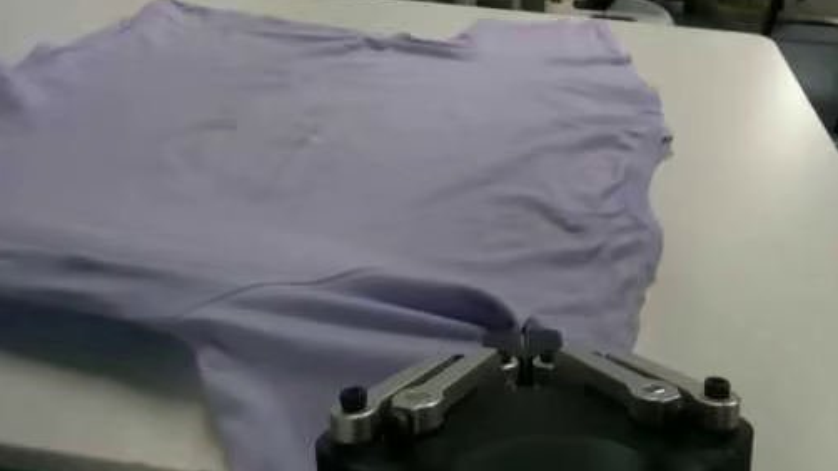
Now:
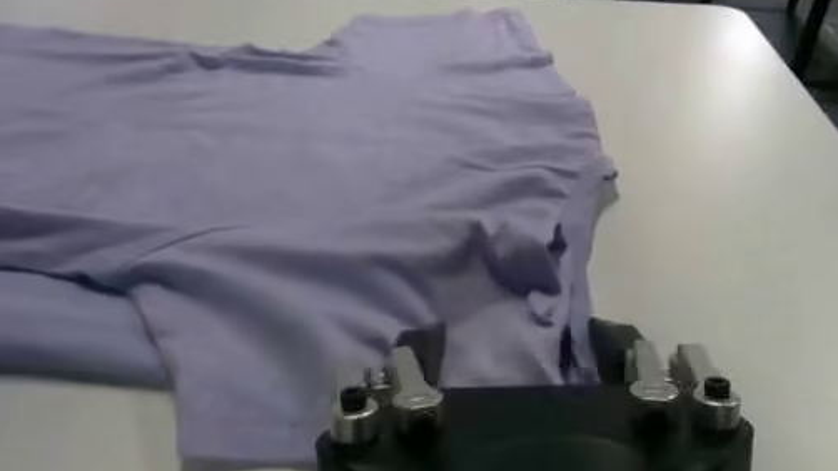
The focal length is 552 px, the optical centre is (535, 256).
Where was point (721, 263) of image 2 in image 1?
[712, 220]
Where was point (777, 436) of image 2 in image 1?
[728, 323]
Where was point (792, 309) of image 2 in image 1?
[758, 253]
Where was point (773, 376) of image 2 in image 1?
[734, 290]
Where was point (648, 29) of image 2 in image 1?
[687, 50]
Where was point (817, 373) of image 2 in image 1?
[767, 291]
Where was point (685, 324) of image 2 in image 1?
[677, 255]
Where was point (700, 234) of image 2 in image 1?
[700, 201]
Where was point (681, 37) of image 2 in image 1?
[714, 58]
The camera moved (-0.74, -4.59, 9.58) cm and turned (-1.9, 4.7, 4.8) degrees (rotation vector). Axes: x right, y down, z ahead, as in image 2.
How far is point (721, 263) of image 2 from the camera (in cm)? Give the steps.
Match in image 1: (712, 220)
Lens distortion: small
Without the rotation = (712, 220) rotated by (1.9, -4.7, -4.8) degrees = (659, 190)
Shift in y = 190 − 263 = -73 px
Pixels from centre = 190 − 256 = -66 px
Depth = (focal length × move down − pixels from centre × move ahead) / shift = (552 × (-4.59) − (-66) × 9.58) / (-73) = (-2533.68 − (-632.28)) / (-73) = -1901.4 / (-73) = 26.0 cm
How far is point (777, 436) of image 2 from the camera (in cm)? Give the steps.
Match in image 1: (728, 323)
Lens distortion: small
Without the rotation = (728, 323) rotated by (1.9, -4.7, -4.8) degrees = (682, 289)
Shift in y = 289 − 436 = -147 px
Pixels from centre = 289 − 256 = 33 px
Depth = (focal length × move down − pixels from centre × move ahead) / shift = (552 × (-4.59) − 33 × 9.58) / (-147) = (-2533.68 − 316.14) / (-147) = -2849.82 / (-147) = 19.4 cm
